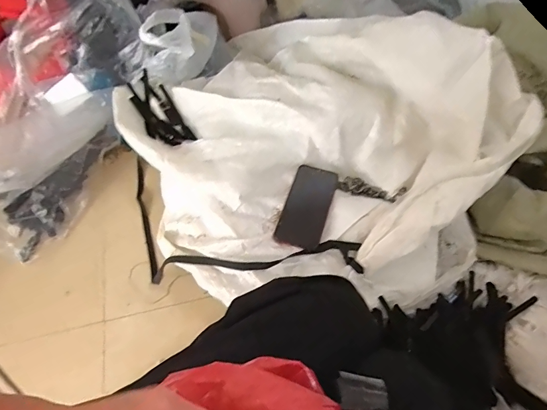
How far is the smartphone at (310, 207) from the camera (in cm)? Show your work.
Opposite edges: (319, 168), (294, 246)
Actual size across the line of sight ≈ 14.3 cm
Size in the image = √((319 - 294)² + (246 - 168)²) = 82 px
Focal length ≈ 380 px
Depth = focal length · actual size / size in the image = 380 · 14.3 / 82 = 66.3 cm
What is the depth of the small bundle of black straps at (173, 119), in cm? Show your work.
Opposite edges: (143, 69), (189, 141)
Actual size across the line of sight ≈ 16.7 cm
Size in the image = √((189 - 143)² + (141 - 69)²) = 85 px
Depth = focal length · actual size / size in the image = 380 · 16.7 / 85 = 74.7 cm
